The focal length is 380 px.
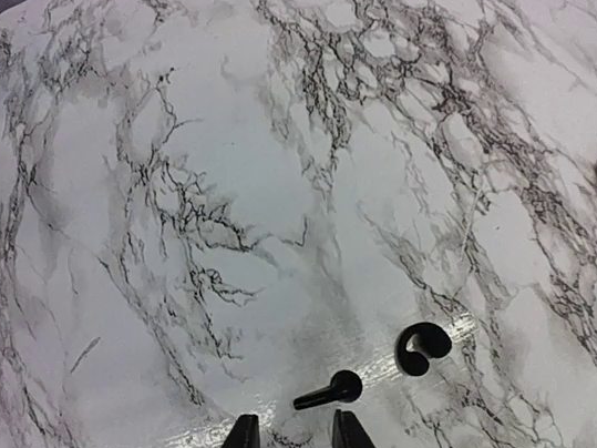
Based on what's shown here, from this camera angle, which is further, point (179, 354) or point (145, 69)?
point (145, 69)

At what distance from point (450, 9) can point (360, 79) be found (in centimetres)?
12.0

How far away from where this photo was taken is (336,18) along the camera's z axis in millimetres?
258

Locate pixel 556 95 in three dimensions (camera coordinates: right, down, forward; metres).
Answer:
(0.193, -0.097, 0.230)

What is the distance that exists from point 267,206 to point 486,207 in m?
0.124

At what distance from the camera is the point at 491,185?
205 millimetres

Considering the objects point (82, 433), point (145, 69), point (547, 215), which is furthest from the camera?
point (145, 69)

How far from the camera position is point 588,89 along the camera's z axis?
0.767 ft

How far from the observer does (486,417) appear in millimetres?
160

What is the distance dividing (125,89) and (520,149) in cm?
27.0

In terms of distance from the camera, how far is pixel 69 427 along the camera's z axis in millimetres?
162

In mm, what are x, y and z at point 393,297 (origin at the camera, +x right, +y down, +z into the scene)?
(48, 37, 184)

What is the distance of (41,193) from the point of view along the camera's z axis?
215mm

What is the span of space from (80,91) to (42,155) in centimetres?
5.8

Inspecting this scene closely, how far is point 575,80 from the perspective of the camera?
0.776 ft

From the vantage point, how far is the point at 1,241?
204mm

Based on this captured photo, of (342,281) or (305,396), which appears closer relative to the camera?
(305,396)

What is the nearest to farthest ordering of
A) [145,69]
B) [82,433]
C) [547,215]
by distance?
1. [82,433]
2. [547,215]
3. [145,69]

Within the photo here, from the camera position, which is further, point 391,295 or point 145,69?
point 145,69

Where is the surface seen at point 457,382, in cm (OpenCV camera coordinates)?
(8.0, 7.8, 16.7)

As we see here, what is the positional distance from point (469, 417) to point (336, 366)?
7.4 centimetres

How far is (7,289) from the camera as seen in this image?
7.55 inches

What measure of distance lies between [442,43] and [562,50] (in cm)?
11.9
